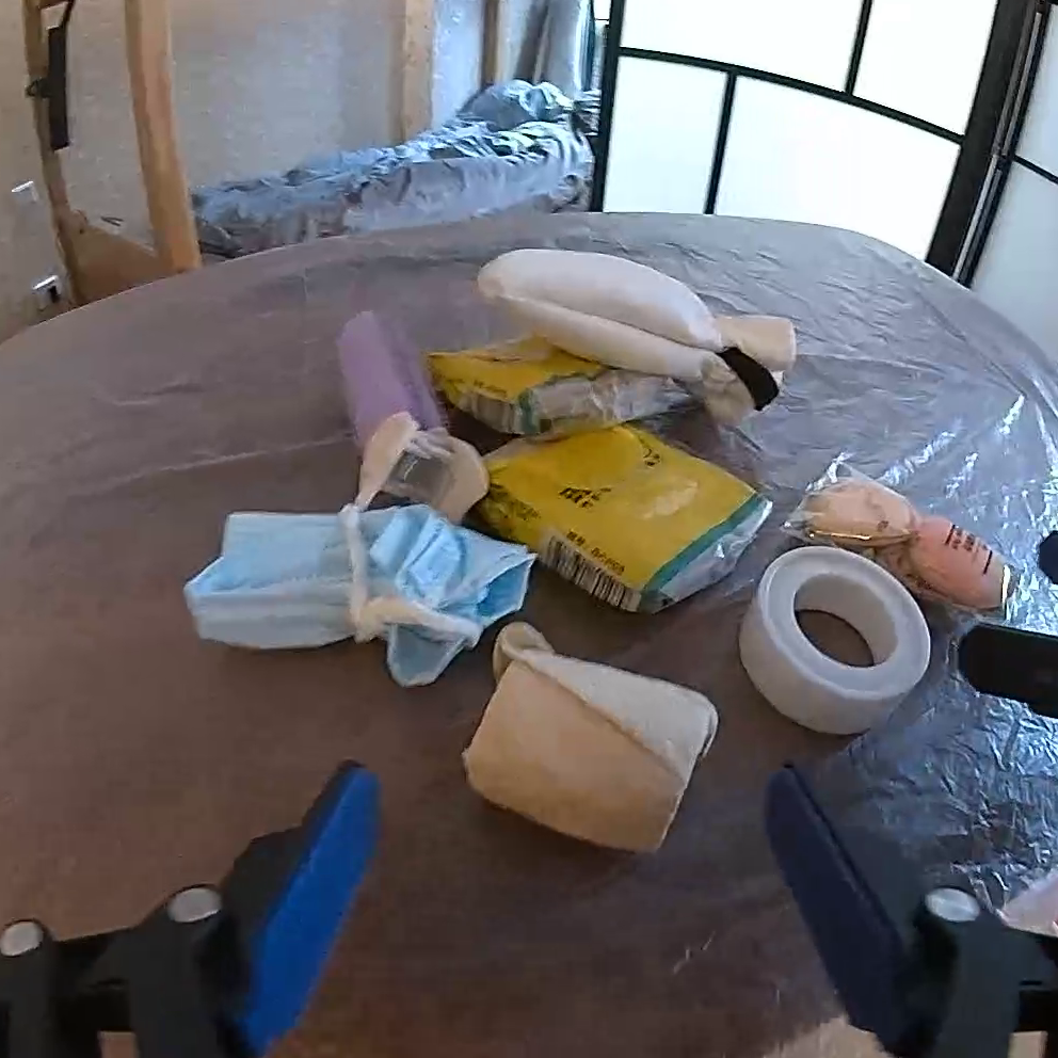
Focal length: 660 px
If a caption for this image read 'the beige roll located at (589, 749) is on the left, the purple tube located at (382, 369) is on the right', would the caption contain an error? -> yes
Suppose the picture is drawn on a screen starting at its bottom row. Which shows up first, the beige roll located at (589, 749) or the blue face mask located at (405, 576)? -> the beige roll
Does nudging the purple tube located at (382, 369) toward the right edge of the picture mean closing in on the beige roll located at (589, 749) sideways? -> yes
If this were one lens of a stereo pair, which would show the larger disparity between left and right images: the purple tube located at (382, 369) or the beige roll located at (589, 749)? -> the beige roll
With only the camera's flash as light, would the beige roll located at (589, 749) receive more flash light than the purple tube located at (382, 369)? -> yes
